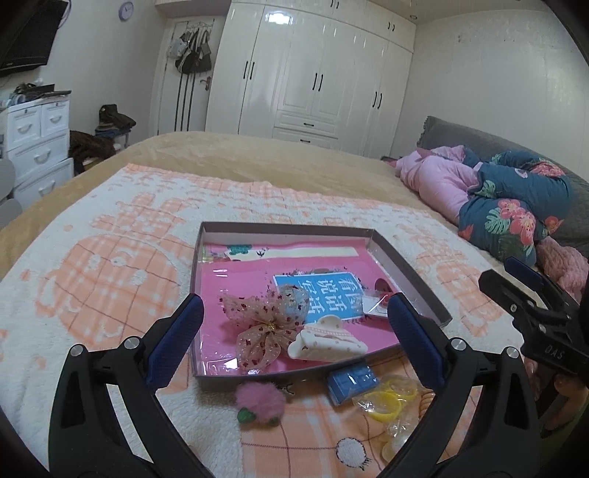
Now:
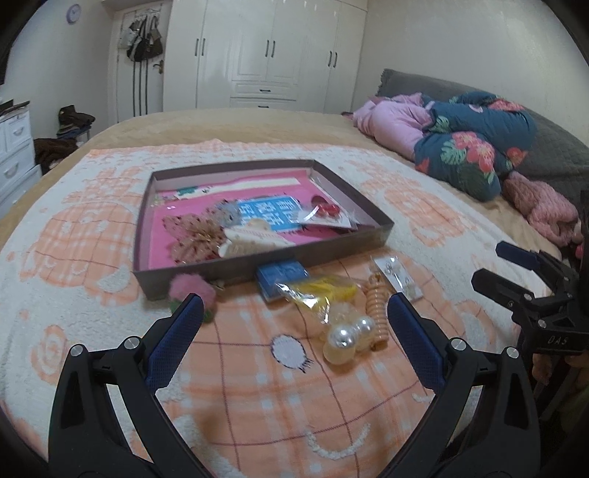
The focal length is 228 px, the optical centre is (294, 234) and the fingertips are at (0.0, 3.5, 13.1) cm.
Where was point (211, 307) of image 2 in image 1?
[280, 413]
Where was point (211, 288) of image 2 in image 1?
[282, 397]
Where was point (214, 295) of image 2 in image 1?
[285, 402]
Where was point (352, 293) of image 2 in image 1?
[413, 399]
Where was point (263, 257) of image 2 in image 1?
[337, 365]
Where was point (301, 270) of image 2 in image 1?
[371, 375]
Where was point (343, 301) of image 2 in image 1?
[407, 409]
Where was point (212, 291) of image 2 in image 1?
[283, 399]
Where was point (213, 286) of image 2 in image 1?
[284, 392]
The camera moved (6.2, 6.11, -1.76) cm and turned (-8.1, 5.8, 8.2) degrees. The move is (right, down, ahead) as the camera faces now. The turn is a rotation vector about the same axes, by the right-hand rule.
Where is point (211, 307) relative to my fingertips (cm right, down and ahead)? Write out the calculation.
In image 1: (280, 413)
Lens distortion: too large to triangulate
Estimated depth ≈ 17.2 cm
Right of the camera ≈ -6.8 cm
Down from the camera ≈ 6.0 cm
Offset = (right, down, depth) - fingertips = (-6.8, 6.0, 17.2) - (0.0, 3.5, 13.1) = (-6.8, 2.5, 4.1) cm
Is that point where the fingertips would close? no
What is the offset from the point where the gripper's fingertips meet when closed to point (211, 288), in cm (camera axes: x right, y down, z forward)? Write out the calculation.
In image 1: (282, 397)
Lens distortion: too large to triangulate
Estimated depth ≈ 17.7 cm
Right of the camera ≈ -6.9 cm
Down from the camera ≈ 4.5 cm
Offset = (right, down, depth) - fingertips = (-6.9, 4.5, 17.7) - (0.0, 3.5, 13.1) = (-6.9, 1.0, 4.6) cm
Is that point where the fingertips would close? no
